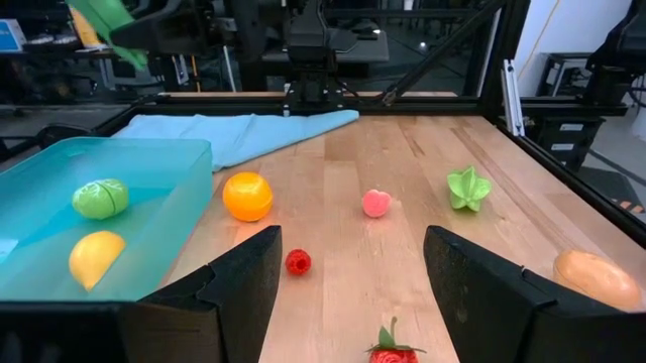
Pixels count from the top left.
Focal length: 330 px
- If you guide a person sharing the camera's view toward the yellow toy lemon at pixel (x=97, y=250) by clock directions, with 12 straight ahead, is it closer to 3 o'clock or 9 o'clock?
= 9 o'clock
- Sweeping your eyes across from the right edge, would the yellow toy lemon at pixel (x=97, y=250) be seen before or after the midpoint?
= after
